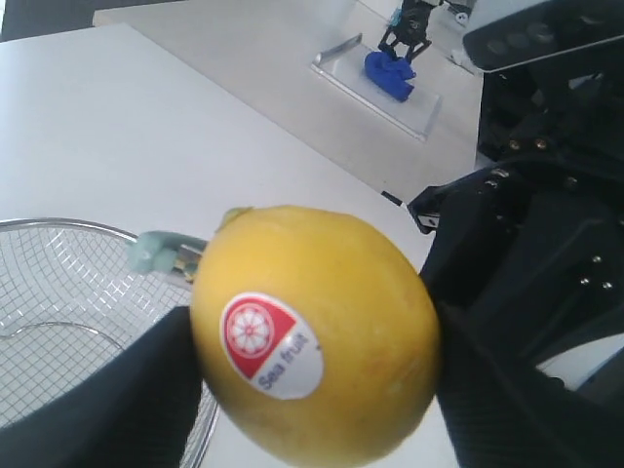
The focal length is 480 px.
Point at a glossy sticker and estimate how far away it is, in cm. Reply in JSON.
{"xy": [269, 341], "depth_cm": 9.3}
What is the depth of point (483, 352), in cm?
9.1
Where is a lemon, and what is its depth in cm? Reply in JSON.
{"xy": [331, 292], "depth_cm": 9.4}
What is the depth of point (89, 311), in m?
0.36
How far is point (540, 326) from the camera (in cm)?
15.8
